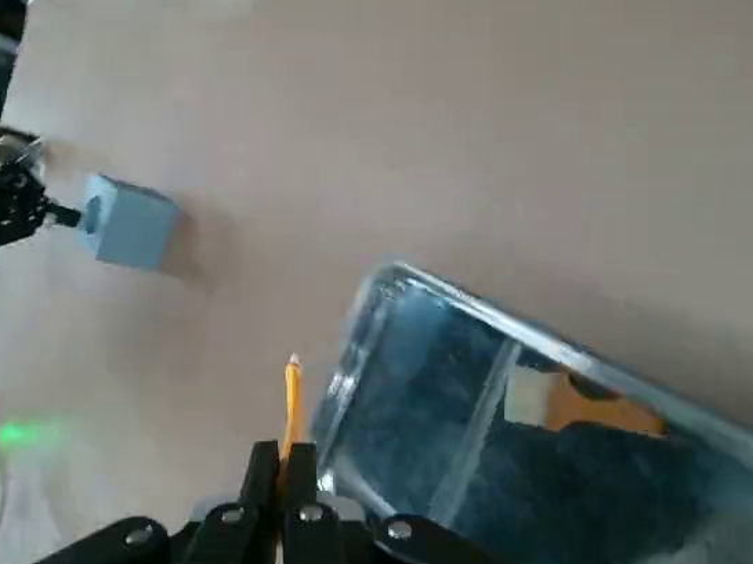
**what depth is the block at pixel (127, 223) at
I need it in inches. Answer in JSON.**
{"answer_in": 24.5}

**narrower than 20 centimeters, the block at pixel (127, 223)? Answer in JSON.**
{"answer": true}

